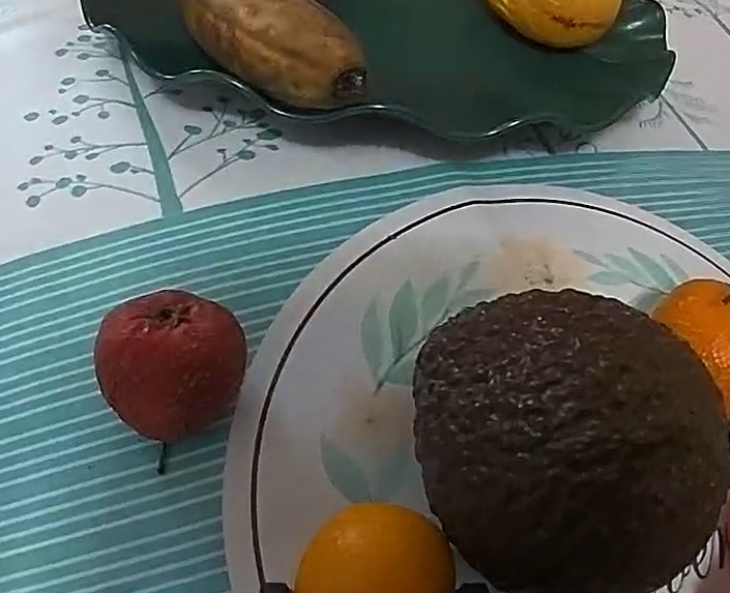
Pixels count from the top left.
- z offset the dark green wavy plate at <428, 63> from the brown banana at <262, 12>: 6 cm
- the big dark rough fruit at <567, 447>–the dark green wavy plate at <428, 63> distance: 17 cm
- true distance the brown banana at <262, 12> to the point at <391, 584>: 15 cm
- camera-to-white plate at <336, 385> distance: 15 cm
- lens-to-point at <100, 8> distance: 20 cm
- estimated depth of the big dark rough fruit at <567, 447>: 9 cm
